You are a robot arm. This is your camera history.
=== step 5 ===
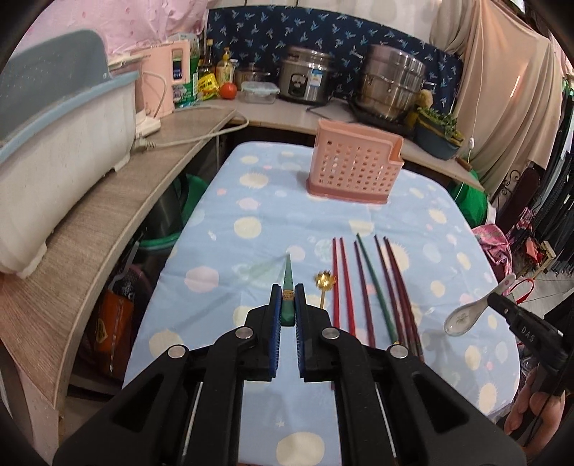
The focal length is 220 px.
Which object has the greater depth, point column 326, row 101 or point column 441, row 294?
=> point column 326, row 101
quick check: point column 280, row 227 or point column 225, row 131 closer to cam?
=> point column 280, row 227
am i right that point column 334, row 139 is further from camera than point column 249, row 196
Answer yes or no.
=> no
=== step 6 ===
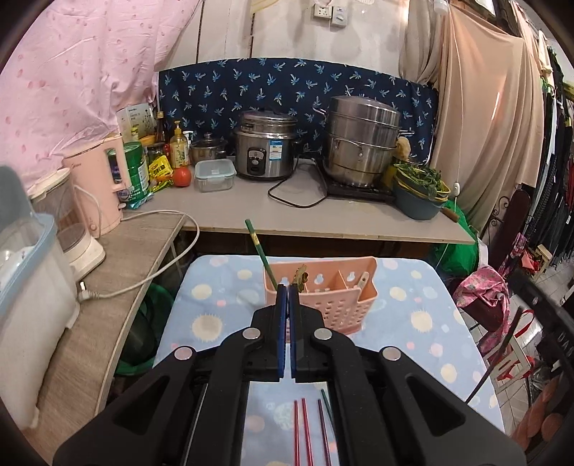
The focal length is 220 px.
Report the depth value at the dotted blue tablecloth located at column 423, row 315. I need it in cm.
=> 41.1 centimeters
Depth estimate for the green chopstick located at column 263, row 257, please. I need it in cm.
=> 32.0 centimeters
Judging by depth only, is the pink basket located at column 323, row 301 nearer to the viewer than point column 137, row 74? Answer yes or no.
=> yes
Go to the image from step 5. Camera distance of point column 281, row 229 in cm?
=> 36.4 centimeters
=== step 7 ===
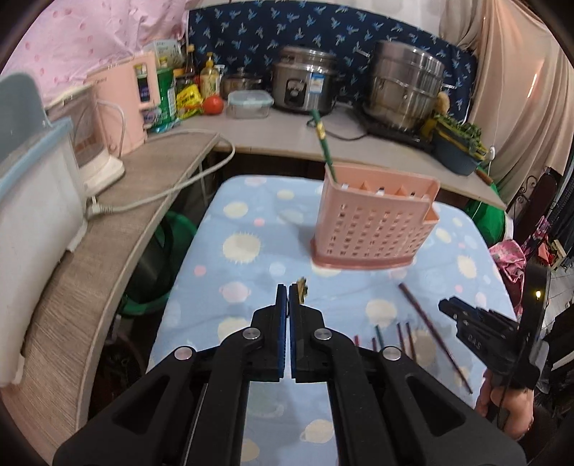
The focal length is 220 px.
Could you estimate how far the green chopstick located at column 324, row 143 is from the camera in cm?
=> 25.7 centimeters
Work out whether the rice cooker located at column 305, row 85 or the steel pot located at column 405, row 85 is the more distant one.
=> the rice cooker
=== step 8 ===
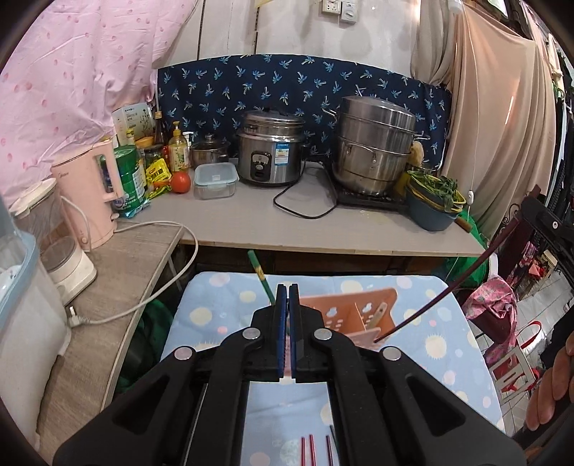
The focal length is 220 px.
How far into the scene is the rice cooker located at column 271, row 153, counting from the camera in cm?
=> 69.6 centimeters
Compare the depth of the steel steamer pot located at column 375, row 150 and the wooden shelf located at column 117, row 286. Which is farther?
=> the steel steamer pot
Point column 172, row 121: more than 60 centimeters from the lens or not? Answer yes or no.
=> yes
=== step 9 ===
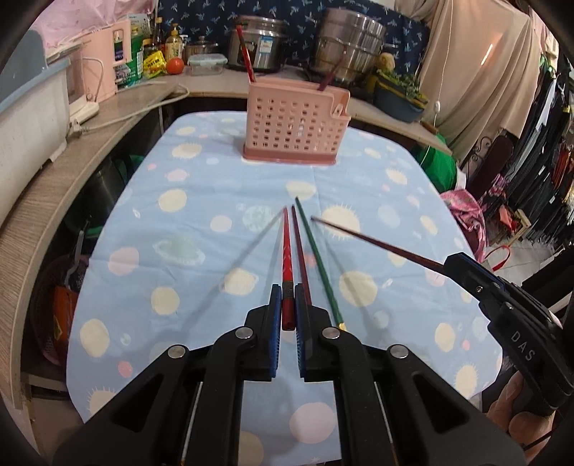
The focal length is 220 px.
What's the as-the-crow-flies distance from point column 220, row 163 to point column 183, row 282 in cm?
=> 22.7 centimeters
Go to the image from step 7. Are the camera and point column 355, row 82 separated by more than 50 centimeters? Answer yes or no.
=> yes
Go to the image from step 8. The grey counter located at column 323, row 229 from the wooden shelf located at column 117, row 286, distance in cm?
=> 53.0 centimeters
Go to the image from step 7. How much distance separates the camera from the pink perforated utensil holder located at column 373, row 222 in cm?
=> 26.7 centimeters
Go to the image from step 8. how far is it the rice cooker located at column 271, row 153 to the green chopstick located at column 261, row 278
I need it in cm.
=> 53.8 centimeters
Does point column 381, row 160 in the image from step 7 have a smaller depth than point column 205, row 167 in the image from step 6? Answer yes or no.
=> yes
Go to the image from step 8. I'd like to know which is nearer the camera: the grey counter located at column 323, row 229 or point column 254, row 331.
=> point column 254, row 331
